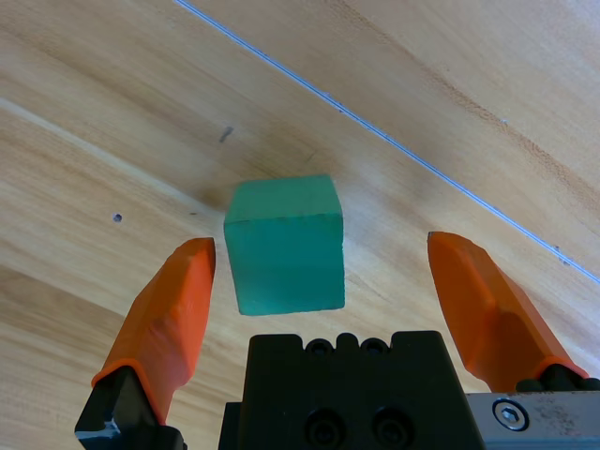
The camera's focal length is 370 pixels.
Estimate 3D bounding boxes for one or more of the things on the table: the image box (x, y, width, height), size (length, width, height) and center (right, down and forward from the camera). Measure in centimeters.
1. green cube block: [224, 175, 121, 141], [4.0, 3.9, 4.1], [-0.5, 0.5, 14.8] cm

